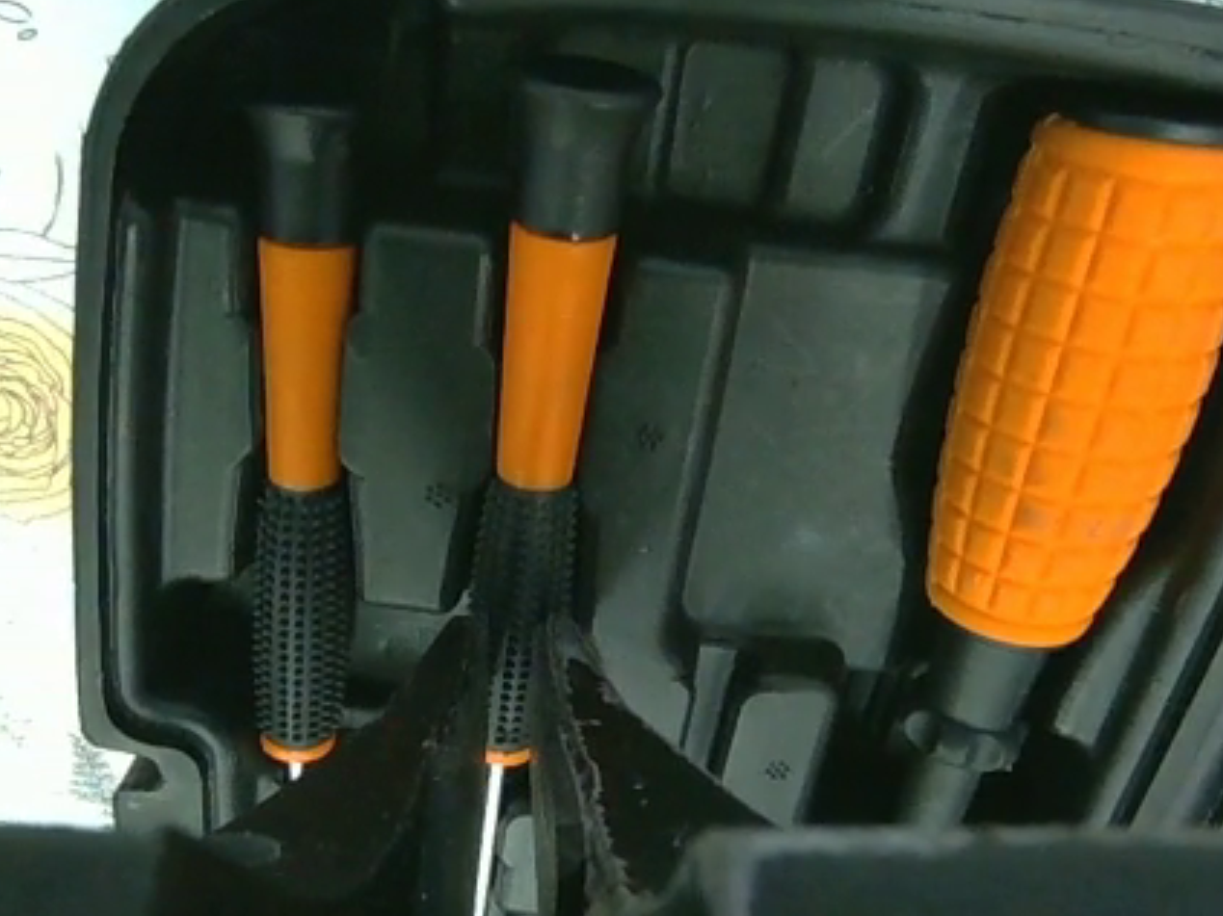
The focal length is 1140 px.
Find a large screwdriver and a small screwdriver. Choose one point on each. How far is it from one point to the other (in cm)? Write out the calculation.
Large screwdriver: at (1117, 267), depth ≈ 11.8 cm
Small screwdriver: at (591, 108), depth ≈ 11.7 cm
Difference across the image ≈ 5.8 cm
Depth difference = 11.8 − 11.7 = 0.1 cm
Straight-line distance = √(difference across the image² + depth difference²) = √(5.8² + 0.1²) = 5.8 cm
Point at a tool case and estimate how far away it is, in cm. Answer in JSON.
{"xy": [854, 108], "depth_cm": 12.9}
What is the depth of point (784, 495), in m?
0.15
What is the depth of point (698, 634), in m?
0.16
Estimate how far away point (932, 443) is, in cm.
14.7
